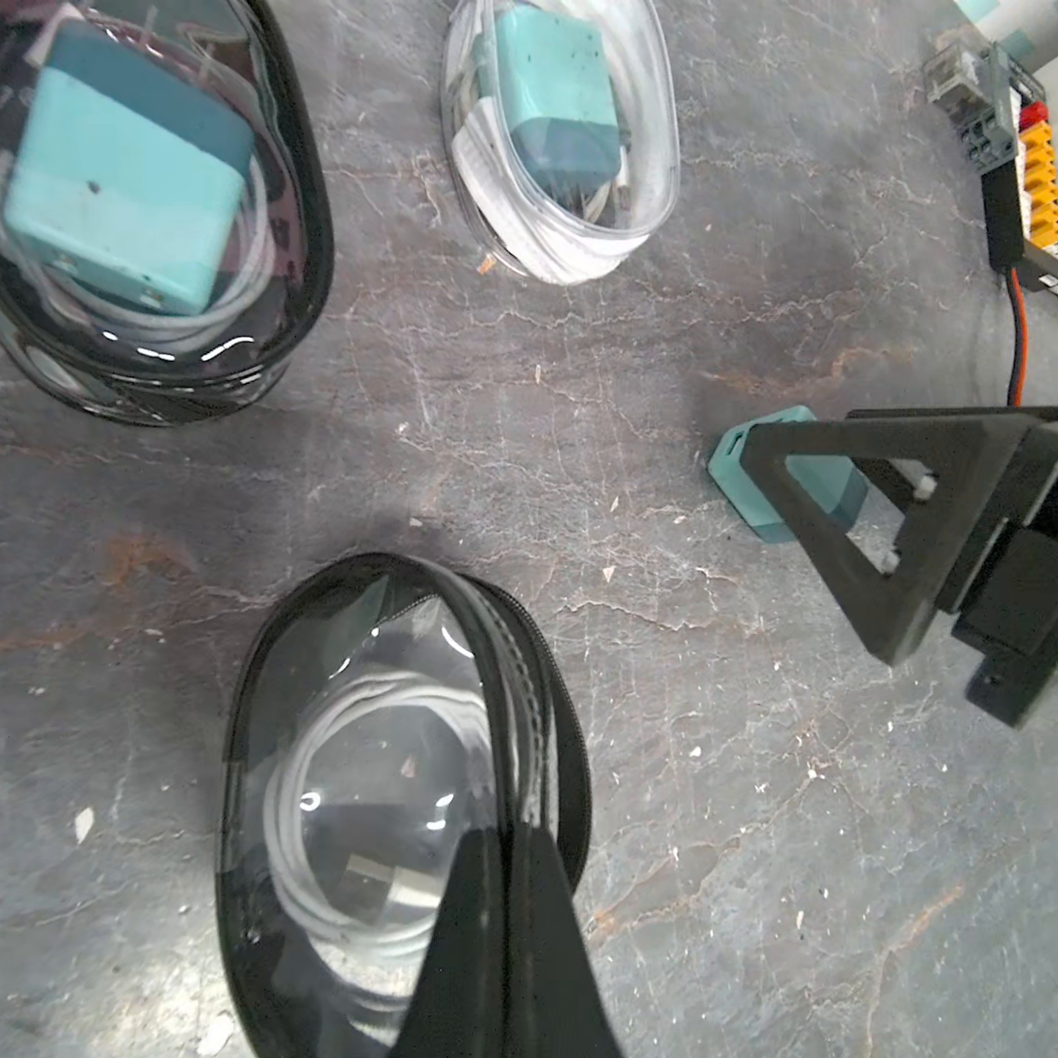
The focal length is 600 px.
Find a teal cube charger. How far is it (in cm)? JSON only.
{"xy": [134, 155], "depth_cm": 13.2}
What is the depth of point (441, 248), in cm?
20.5
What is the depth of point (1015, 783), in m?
0.35
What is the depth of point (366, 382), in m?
0.19
